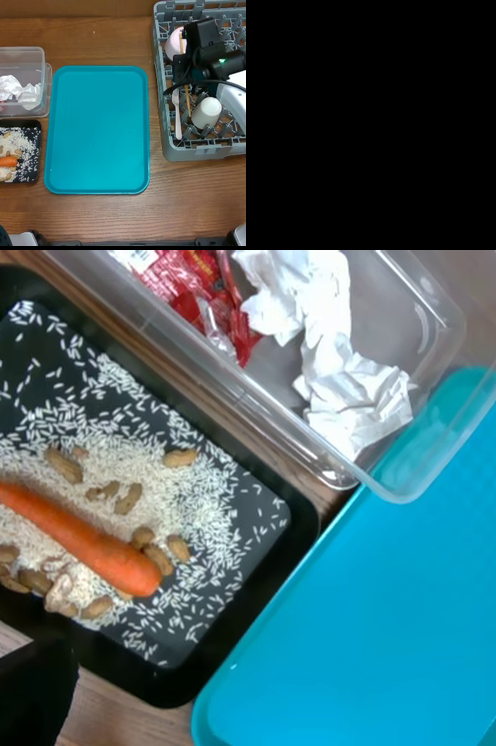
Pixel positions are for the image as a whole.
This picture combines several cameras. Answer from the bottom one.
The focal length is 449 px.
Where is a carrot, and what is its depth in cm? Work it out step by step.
Location: (75, 531)
Opposite edges: (10, 482), (155, 589)
Span in the image = sqrt((155 - 10)**2 + (589 - 482)**2) = 180 px
Physical span ~ 12.1 cm
Depth = focal length * physical span / span in the image = 449 * 12.1 / 180 = 30.2 cm
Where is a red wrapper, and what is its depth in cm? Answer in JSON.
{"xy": [193, 279], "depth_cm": 30.5}
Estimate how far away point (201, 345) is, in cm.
24.8
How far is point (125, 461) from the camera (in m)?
0.32
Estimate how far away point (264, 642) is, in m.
0.38
